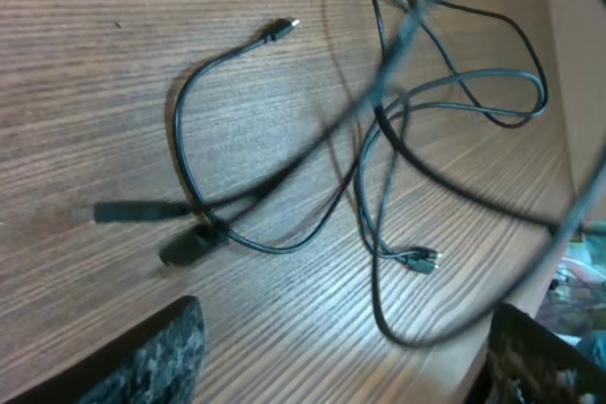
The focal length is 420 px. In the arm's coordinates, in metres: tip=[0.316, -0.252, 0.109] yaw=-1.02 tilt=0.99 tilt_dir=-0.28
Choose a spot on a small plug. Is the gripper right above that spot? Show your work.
Small plug: pixel (275, 31)
Where the gripper would land: (126, 275)
Error right in the image: about 0.067 m
Error up in the image: about 0.132 m
Image right, in the arm's axes = (cos(yaw), sin(yaw)) = (cos(-1.02), sin(-1.02)) = (0.523, -0.852)
Image up, in the arm's axes = (-sin(yaw), cos(yaw)) = (0.852, 0.523)
Move = error right * image right + error up * image up = 0.067 * (0.523, -0.852) + 0.132 * (0.852, 0.523) = (0.148, 0.012) m
New position = tip + move = (0.316, -0.252) + (0.148, 0.012) = (0.464, -0.240) m
Length of the move = sqrt(0.148^2 + 0.012^2) = 0.148 m
Lined up (within 0.02 m)? 0.148 >= 0.02, so no
